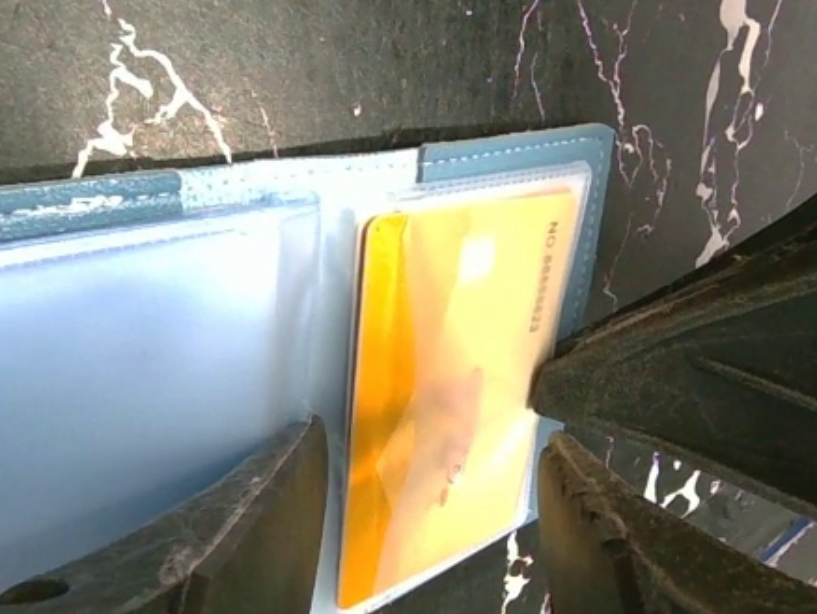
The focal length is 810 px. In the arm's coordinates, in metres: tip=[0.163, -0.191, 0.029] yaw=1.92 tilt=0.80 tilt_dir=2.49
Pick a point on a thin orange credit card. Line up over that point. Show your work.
Thin orange credit card: at (470, 260)
Spot straight below the gripper: (390, 415)
Gap right in the image ≈ 0.019 m
Gap up in the image ≈ 0.027 m
Image right, in the arm's axes = (cos(yaw), sin(yaw)) = (cos(1.92), sin(1.92)) = (-0.342, 0.940)
Image up, in the arm's axes = (-sin(yaw), cos(yaw)) = (-0.940, -0.342)
Move = gap right × image right + gap up × image up = 0.019 × (-0.342, 0.940) + 0.027 × (-0.940, -0.342) = (-0.032, 0.009) m
Goal = tip + move = (0.163, -0.191) + (-0.032, 0.009) = (0.131, -0.182) m
Distance to move = √((-0.032)² + 0.009²) = 0.033 m
Lined up before moving (within 0.02 m)? 0.033 ≥ 0.02, so no
